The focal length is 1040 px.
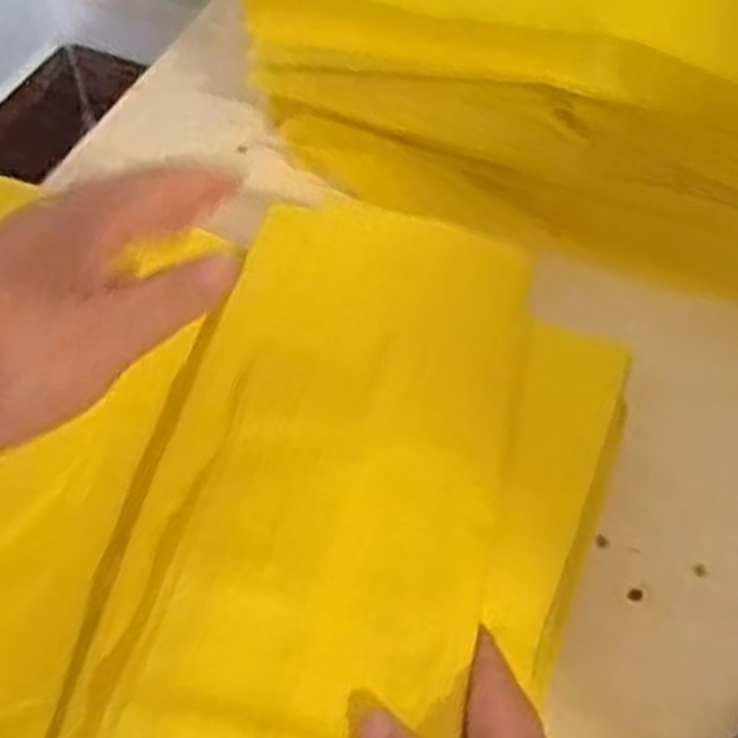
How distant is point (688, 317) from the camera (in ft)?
1.769

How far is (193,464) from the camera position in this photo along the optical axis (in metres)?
0.401

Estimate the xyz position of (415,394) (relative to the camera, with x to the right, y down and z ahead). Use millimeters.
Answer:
(19, 10, 417)

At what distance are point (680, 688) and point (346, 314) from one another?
0.686 ft

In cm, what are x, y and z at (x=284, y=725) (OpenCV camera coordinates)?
(-2.5, 11.0, 33.5)

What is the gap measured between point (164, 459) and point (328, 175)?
0.245 metres

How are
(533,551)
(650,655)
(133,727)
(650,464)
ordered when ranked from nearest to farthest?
(133,727), (533,551), (650,655), (650,464)

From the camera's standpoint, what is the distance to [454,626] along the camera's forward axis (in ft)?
1.171

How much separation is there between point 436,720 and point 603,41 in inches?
11.98

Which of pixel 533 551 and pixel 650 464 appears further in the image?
pixel 650 464

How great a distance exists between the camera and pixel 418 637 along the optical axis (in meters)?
0.354

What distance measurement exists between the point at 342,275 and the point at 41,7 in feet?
2.497

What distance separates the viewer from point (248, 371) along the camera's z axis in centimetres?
42.2

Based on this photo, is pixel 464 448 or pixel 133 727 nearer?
pixel 133 727

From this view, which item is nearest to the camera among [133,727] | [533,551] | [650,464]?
[133,727]

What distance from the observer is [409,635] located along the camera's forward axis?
35.5cm

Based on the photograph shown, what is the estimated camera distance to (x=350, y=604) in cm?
36.0

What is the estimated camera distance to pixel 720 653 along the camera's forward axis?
0.439 m

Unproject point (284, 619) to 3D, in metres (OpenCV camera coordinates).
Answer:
(-0.027, 0.083, 0.355)

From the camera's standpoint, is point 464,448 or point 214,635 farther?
point 464,448

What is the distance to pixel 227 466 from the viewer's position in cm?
39.5

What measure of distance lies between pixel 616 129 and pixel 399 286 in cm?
14.8

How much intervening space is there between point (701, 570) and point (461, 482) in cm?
13.8
